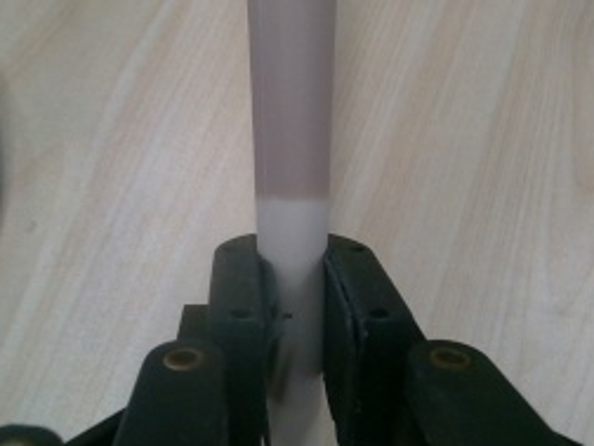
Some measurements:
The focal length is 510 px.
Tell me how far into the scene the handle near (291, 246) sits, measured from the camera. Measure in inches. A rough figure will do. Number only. 4
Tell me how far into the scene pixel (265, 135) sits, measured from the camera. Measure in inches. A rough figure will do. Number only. 3
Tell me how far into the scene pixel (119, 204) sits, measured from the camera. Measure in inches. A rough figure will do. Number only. 6
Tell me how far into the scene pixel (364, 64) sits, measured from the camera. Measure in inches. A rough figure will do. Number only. 7
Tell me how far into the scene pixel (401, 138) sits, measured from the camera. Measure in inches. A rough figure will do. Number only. 7
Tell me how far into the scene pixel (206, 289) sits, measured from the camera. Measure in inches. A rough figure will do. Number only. 6
